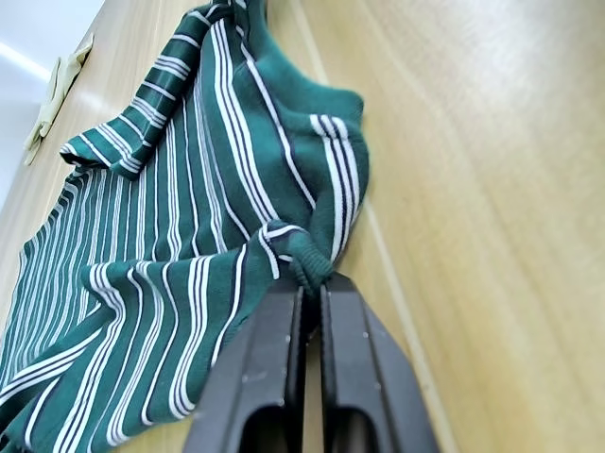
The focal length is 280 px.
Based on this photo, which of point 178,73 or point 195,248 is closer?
point 195,248

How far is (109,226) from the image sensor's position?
0.24m

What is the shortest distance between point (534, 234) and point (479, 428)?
0.165ft

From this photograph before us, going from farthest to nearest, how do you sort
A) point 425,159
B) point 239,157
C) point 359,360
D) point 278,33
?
point 278,33, point 239,157, point 425,159, point 359,360

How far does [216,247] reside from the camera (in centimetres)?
12.9

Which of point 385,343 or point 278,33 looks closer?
point 385,343

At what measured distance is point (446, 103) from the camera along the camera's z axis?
9.6cm

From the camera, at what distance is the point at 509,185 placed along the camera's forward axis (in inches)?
3.13

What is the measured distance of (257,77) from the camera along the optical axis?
0.13 m

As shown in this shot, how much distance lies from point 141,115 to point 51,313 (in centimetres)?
19.8

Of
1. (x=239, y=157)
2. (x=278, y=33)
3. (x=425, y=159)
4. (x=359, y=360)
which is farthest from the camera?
(x=278, y=33)

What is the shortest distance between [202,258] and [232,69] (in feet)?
0.38

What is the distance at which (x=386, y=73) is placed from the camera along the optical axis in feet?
0.38

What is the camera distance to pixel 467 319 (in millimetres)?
77

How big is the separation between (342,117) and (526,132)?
5.8 cm

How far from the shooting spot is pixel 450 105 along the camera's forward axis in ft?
0.31

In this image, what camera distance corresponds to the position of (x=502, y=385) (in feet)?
0.23

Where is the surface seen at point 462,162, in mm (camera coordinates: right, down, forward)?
(48, -26, 88)

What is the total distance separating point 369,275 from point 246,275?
0.05m

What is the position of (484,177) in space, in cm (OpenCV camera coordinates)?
(5.2, -2.0, 8.4)

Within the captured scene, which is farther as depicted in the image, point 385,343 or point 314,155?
point 314,155

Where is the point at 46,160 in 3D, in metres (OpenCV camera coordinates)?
(-0.462, -0.155, 0.507)

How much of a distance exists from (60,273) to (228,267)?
263 millimetres
